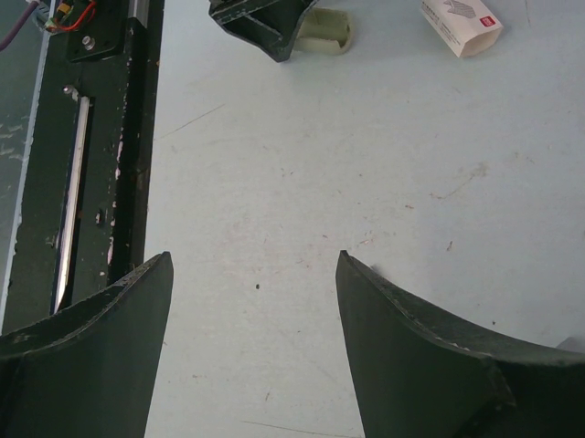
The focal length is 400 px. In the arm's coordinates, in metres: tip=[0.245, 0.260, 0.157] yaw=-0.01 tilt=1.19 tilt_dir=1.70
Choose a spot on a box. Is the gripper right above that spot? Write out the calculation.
Box: at (465, 23)
Going straight down, the gripper lands at: (322, 294)
Offset right in the picture ≈ 0.113 m
Offset up in the picture ≈ 0.179 m
Picture right, in the arm's axes = (cos(yaw), sin(yaw)) = (cos(-0.01), sin(-0.01)) = (1.000, -0.010)
Picture up, in the arm's axes = (-sin(yaw), cos(yaw)) = (0.010, 1.000)
Move = offset right * picture right + offset up * picture up = 0.113 * (1.000, -0.010) + 0.179 * (0.010, 1.000) = (0.115, 0.178) m
Target = tip + move = (0.245, 0.260) + (0.115, 0.178) = (0.360, 0.438) m
Distance to move = sqrt(0.115^2 + 0.178^2) = 0.212 m
Lined up (within 0.02 m)? 0.212 >= 0.02, so no
